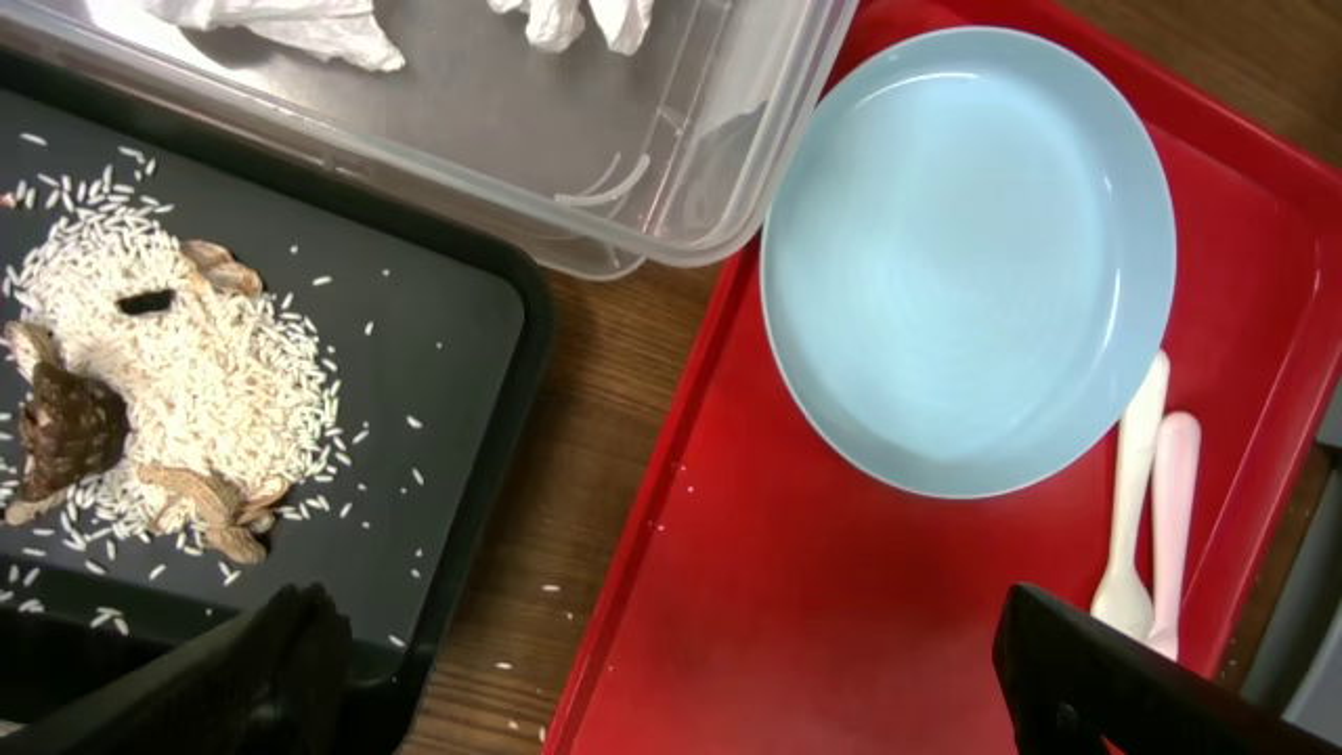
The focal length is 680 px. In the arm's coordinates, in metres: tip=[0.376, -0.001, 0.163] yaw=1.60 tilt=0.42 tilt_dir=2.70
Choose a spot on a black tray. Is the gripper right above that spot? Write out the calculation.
Black tray: at (464, 296)
Where the gripper would land: (581, 429)
Error right in the image: about -0.044 m
Error up in the image: about 0.051 m
Image right, in the arm's axes = (cos(yaw), sin(yaw)) = (cos(1.60), sin(1.60)) = (-0.029, 1.000)
Image up, in the arm's axes = (-sin(yaw), cos(yaw)) = (-1.000, -0.029)
Move = error right * image right + error up * image up = -0.044 * (-0.029, 1.000) + 0.051 * (-1.000, -0.029) = (-0.050, -0.045) m
Goal = tip + move = (0.376, -0.001) + (-0.050, -0.045) = (0.326, -0.046) m
Length of the move = sqrt((-0.050)^2 + (-0.045)^2) = 0.067 m
Lined up (within 0.02 m)? 0.067 >= 0.02, so no
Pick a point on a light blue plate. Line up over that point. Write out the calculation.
Light blue plate: at (967, 273)
Where the gripper would land: (581, 429)
Error right in the image: about 0.162 m
Error up in the image: about 0.064 m
Image right, in the arm's axes = (cos(yaw), sin(yaw)) = (cos(1.60), sin(1.60)) = (-0.029, 1.000)
Image up, in the arm's axes = (-sin(yaw), cos(yaw)) = (-1.000, -0.029)
Move = error right * image right + error up * image up = 0.162 * (-0.029, 1.000) + 0.064 * (-1.000, -0.029) = (-0.069, 0.160) m
Goal = tip + move = (0.376, -0.001) + (-0.069, 0.160) = (0.307, 0.159) m
Length of the move = sqrt((-0.069)^2 + 0.160^2) = 0.174 m
Lined up before moving (within 0.02 m)? 0.174 >= 0.02, so no
